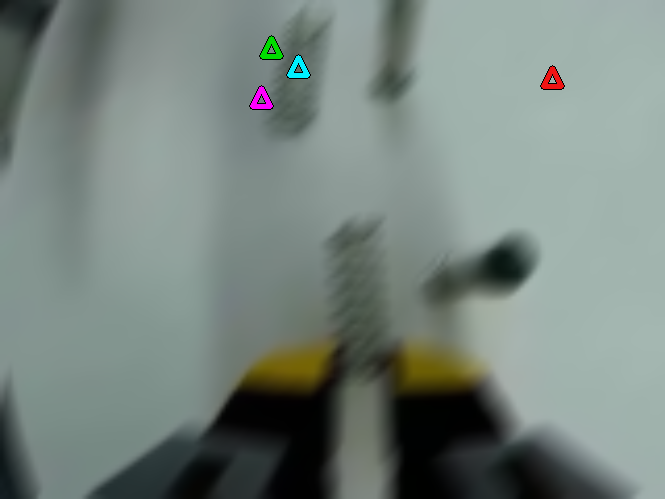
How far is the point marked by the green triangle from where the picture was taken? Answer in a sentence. Relative to the camera, the point marked by the green triangle sits at a depth of 14.8 cm.
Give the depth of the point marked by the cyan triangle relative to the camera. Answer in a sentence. From where the picture was taken, the point marked by the cyan triangle is about 14.5 cm away.
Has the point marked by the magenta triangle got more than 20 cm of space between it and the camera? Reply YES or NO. NO
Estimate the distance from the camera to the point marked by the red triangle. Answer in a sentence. The camera is separated from the point marked by the red triangle by 14.0 cm.
